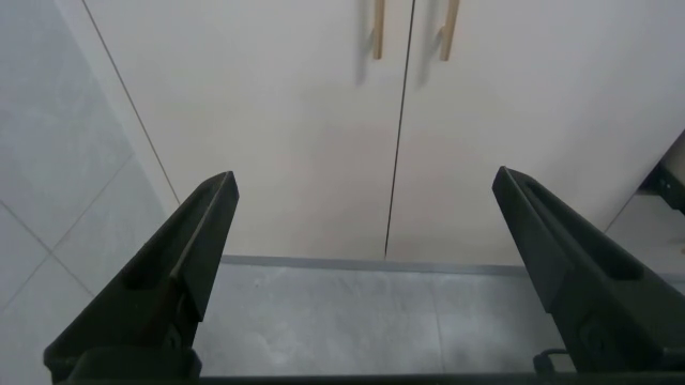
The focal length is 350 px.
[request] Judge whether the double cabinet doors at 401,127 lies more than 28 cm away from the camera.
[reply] yes
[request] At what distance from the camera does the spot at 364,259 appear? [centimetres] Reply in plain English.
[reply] The range from the camera to the spot at 364,259 is 73.1 cm.
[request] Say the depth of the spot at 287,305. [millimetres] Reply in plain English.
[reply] Relative to the camera, the spot at 287,305 sits at a depth of 776 mm.
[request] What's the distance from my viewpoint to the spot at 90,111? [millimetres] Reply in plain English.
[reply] The spot at 90,111 sits 466 mm from the camera.
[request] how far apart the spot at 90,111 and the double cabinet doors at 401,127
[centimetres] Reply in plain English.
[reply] In the real scene, the spot at 90,111 and the double cabinet doors at 401,127 are separated by 42.3 cm, point to point.
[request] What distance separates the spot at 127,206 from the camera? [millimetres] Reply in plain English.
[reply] In this image, the depth of the spot at 127,206 is roughly 553 mm.
